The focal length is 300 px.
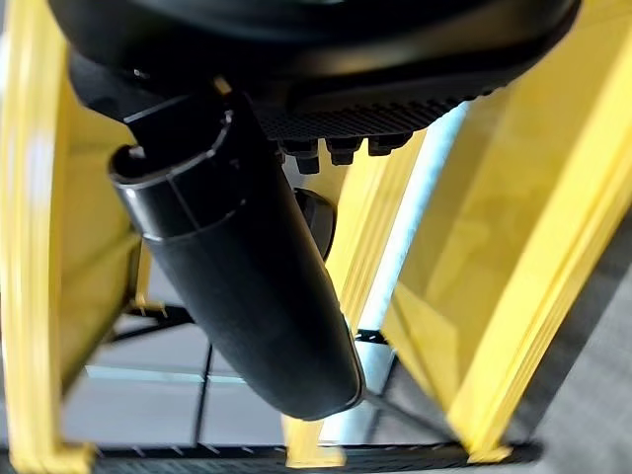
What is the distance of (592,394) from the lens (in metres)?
0.594

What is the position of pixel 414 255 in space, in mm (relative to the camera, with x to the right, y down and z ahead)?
(300, 34, 902)

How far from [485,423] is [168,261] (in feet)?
2.359

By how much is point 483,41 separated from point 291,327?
7.1cm

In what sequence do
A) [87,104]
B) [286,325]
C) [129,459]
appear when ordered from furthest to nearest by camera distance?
[129,459]
[286,325]
[87,104]

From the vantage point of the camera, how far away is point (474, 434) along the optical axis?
1.951 feet

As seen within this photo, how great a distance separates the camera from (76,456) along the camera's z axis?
0.419 meters

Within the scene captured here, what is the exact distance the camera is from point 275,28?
4.9 centimetres

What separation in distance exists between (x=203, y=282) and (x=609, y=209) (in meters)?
0.636

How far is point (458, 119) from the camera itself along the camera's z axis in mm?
828

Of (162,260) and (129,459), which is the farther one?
(129,459)

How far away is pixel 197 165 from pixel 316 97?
2.7cm

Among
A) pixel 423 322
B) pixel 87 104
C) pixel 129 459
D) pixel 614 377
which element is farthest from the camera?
pixel 423 322

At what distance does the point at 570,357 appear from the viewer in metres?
0.646

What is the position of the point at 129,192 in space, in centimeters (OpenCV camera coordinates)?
(-3.5, -1.0, 5.6)

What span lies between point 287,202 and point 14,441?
594 millimetres

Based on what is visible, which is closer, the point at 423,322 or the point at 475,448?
the point at 475,448

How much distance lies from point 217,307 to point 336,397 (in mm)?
55

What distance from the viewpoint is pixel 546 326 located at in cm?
51.7

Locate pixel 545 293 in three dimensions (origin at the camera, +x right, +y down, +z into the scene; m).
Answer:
(0.405, 0.088, 0.523)

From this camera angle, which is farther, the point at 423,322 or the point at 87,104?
the point at 423,322

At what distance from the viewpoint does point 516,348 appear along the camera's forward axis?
21.72 inches

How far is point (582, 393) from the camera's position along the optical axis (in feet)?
2.006
